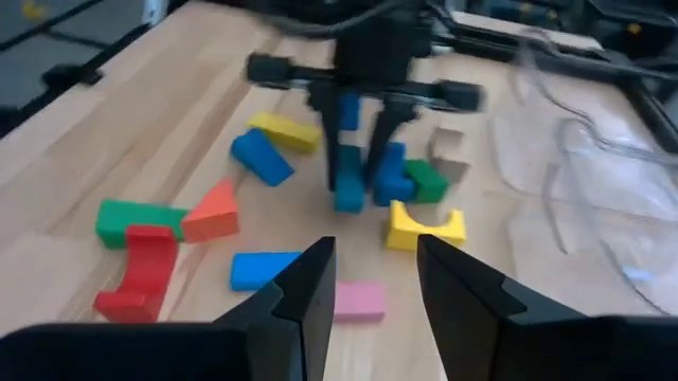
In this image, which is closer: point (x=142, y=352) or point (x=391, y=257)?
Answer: Point (x=142, y=352) is nearer.
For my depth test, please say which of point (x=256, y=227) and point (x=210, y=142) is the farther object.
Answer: Point (x=210, y=142) is farther.
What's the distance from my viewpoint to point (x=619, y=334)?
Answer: About 3.6 cm from the camera.
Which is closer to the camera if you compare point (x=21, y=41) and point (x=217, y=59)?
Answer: I'd say point (x=217, y=59).
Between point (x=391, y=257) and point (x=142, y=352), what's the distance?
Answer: They're about 26.1 cm apart.
